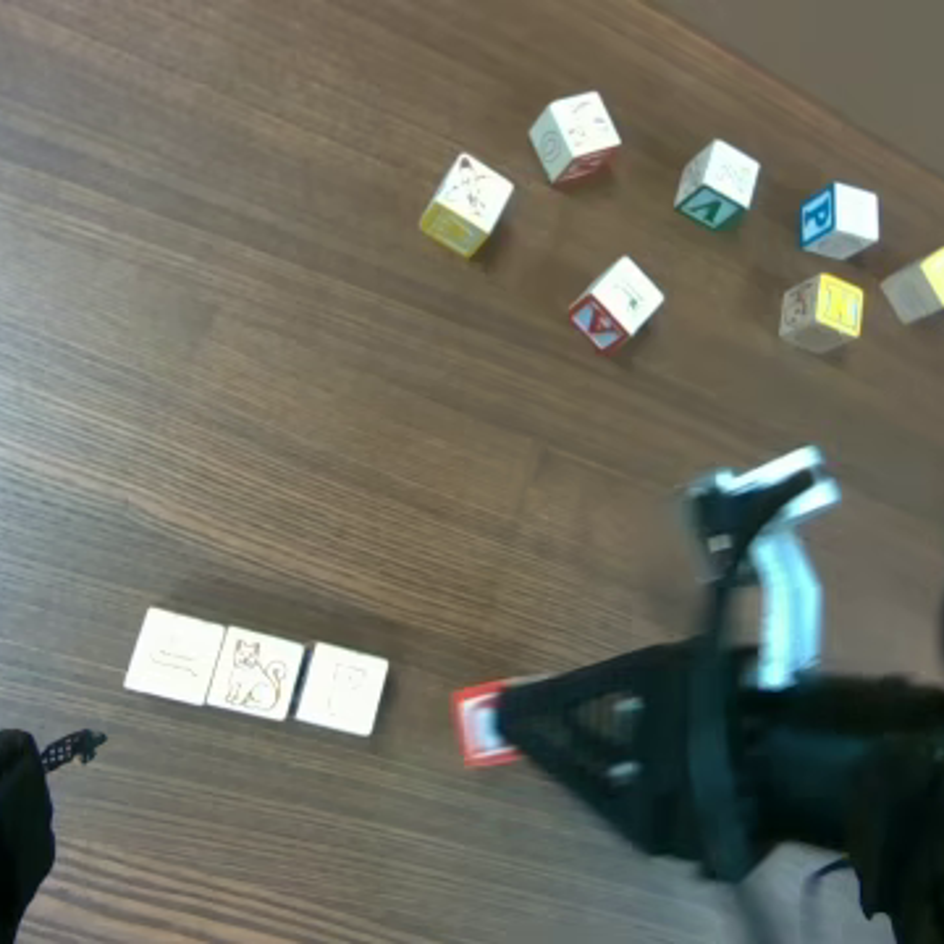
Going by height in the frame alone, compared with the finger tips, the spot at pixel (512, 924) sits lower.
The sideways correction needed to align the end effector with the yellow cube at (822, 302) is 19 cm to the right.
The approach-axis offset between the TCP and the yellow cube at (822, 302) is 38 cm.
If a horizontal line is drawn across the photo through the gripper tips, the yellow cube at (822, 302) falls above it.
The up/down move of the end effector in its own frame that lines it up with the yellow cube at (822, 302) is 5 cm down.
